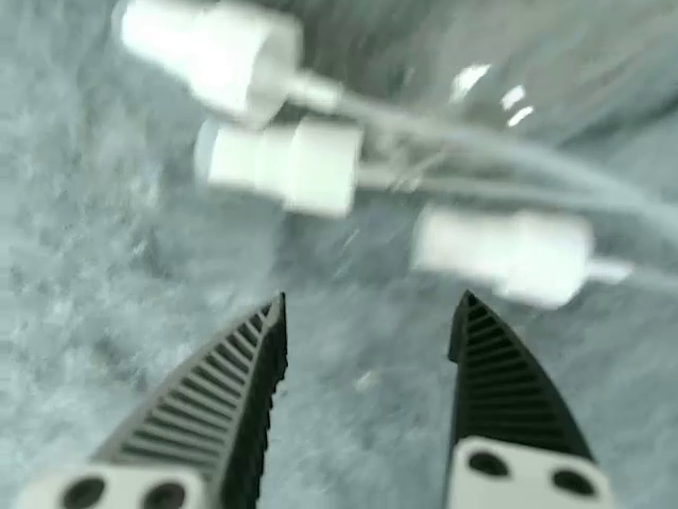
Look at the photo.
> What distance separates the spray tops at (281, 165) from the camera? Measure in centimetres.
Around 11.5 cm
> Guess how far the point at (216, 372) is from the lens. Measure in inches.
Around 3.9 in
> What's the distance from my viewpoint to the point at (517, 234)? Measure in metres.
Around 0.121 m
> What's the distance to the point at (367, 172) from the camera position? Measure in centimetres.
Around 12.5 cm
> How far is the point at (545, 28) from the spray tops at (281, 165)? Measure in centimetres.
Around 7.1 cm
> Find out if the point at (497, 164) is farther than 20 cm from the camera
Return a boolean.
False
